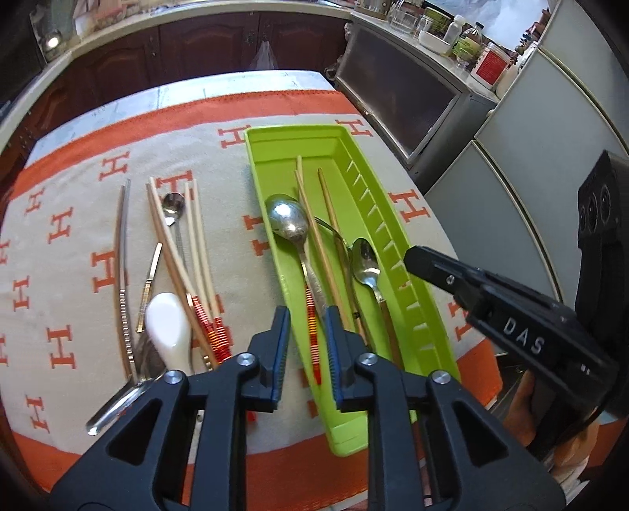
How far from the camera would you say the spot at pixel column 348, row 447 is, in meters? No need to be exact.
Approximately 0.12 meters.
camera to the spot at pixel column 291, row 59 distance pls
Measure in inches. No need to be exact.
Approximately 30 inches.
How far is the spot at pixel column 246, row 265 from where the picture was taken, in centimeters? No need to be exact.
Approximately 21 centimeters.
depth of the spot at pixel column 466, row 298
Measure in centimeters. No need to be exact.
Approximately 10 centimeters.
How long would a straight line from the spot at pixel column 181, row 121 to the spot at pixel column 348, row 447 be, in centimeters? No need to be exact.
Approximately 40 centimeters.
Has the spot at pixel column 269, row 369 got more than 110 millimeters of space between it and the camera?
Nope.
